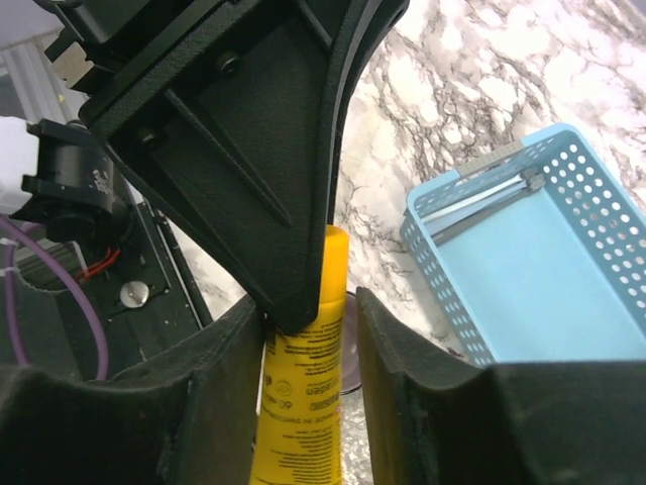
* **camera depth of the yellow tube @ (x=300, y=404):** 14.0 centimetres.
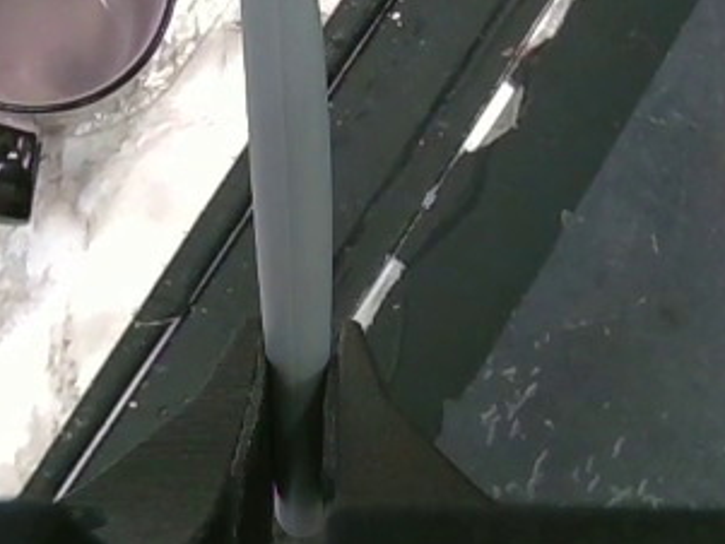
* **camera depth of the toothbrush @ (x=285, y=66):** 9.7 centimetres.
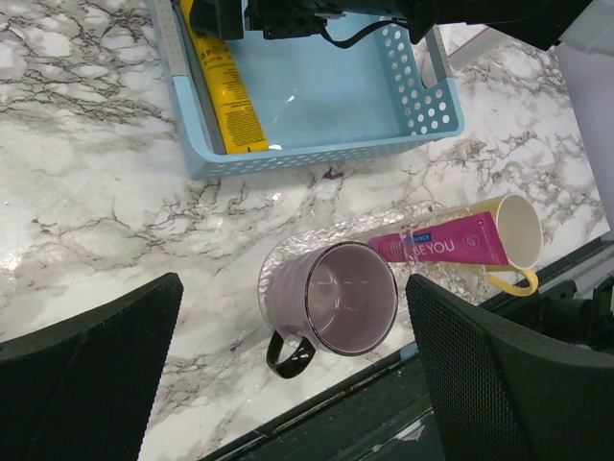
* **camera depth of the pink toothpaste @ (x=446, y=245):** 32.3 centimetres.
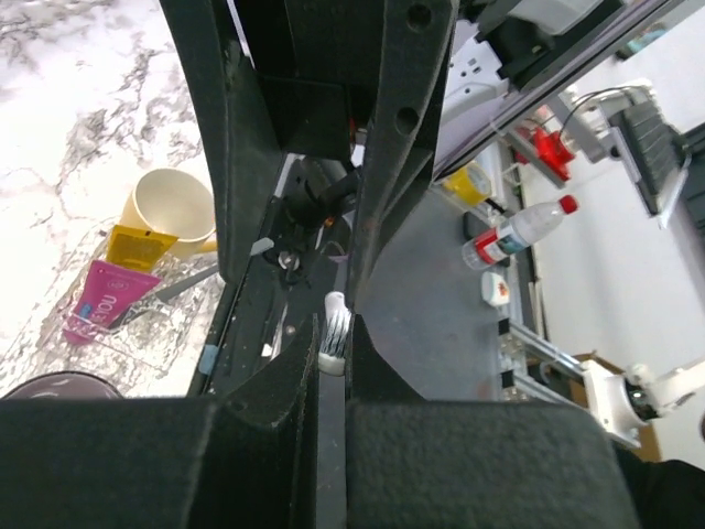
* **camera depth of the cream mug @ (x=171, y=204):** 45.2 centimetres.
